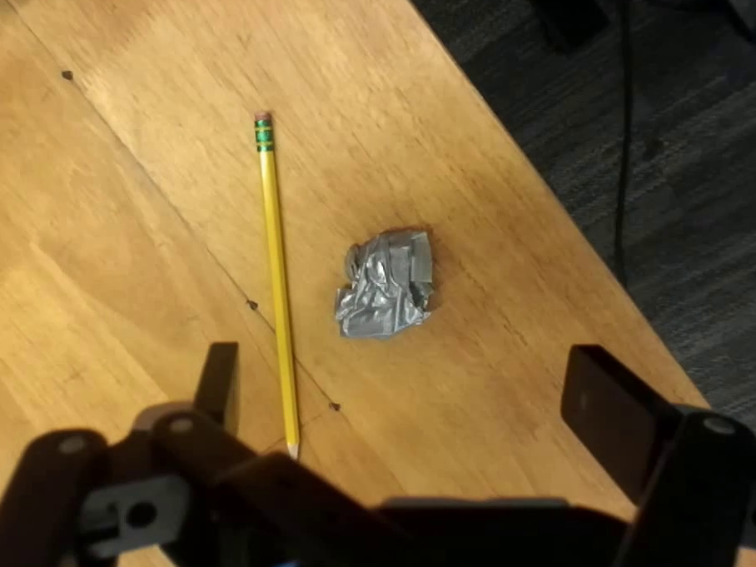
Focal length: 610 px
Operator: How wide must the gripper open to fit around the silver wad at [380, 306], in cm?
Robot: ~3.7 cm
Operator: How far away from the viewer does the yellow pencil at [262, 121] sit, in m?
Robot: ~0.280 m
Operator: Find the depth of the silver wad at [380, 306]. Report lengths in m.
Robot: ~0.278 m
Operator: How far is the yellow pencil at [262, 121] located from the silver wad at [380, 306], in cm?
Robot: ~10.1 cm
